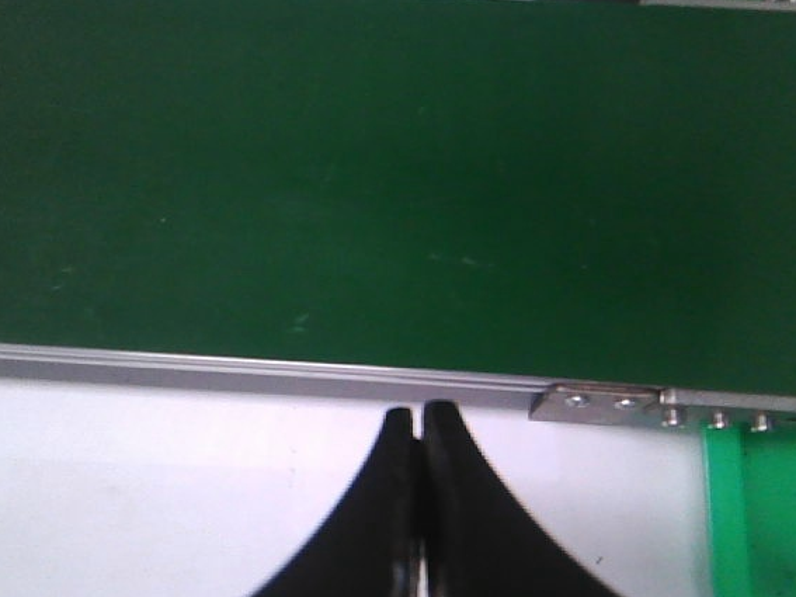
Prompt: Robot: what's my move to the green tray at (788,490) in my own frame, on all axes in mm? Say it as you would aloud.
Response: One hundred forty-three millimetres to the right, one hundred eight millimetres down, one hundred thirty-one millimetres forward.

